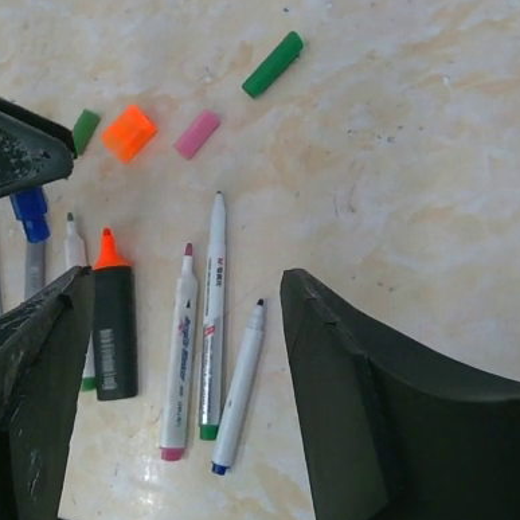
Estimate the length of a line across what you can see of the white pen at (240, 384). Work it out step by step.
Actual span ~ 8.7 cm
Edges: (219, 475), (261, 300)
Apparent span = sqrt((261 - 219)**2 + (475 - 300)**2) = 180 px
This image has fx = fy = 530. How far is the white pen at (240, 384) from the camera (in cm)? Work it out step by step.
Depth = focal length * actual span / apparent span = 530 * 8.7 / 180 = 25.6 cm
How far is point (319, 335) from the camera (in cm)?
10.4
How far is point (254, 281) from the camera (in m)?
0.278
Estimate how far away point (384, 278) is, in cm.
24.9
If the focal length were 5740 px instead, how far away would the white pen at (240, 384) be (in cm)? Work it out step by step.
Depth = focal length * actual span / apparent span = 5740 * 8.7 / 180 = 277.4 cm
